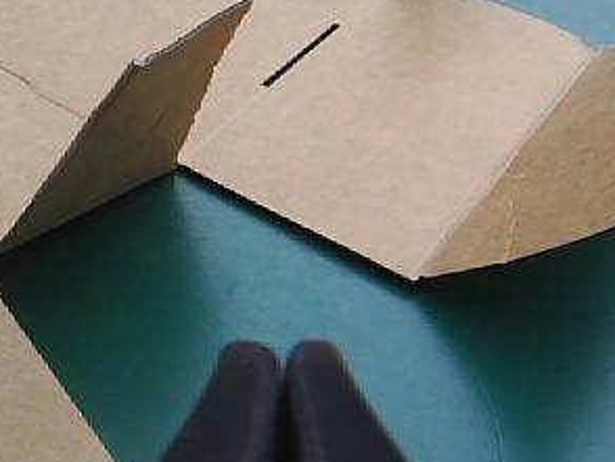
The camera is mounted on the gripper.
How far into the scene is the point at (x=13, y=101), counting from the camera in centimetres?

41.0

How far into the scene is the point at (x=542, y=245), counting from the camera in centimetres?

31.7

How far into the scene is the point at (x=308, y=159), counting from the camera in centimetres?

40.4

